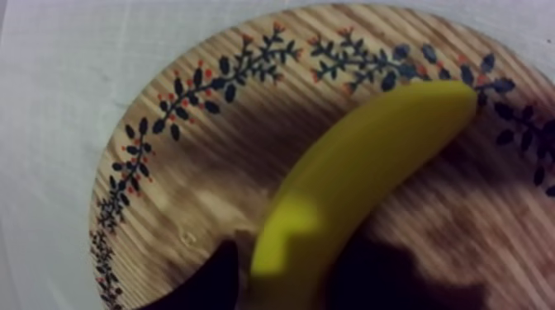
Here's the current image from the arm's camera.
[request] The surface at x=432, y=22 or the wooden board at x=190, y=173, which one's closer? Answer in a sentence.
[reply] Of the wooden board at x=190, y=173 and the surface at x=432, y=22, the camera is closer to the surface at x=432, y=22.
[request] Give me the depth of the surface at x=241, y=83. (in cm) No need to be exact. Answer in a sentence.
[reply] The estimated depth of the surface at x=241, y=83 from the camera is 14 cm.
[request] From this vantage point, how far off is the surface at x=446, y=234, in cm? No need to be exact. Answer in a sentence.
[reply] The distance between the lens and the surface at x=446, y=234 is 12 cm.
[request] How far is it from the wooden board at x=190, y=173 over to the surface at x=112, y=92, in cm? No need to be exact. Answer in a sentence.
[reply] The estimated distance from the surface at x=112, y=92 to the wooden board at x=190, y=173 is 8 cm.
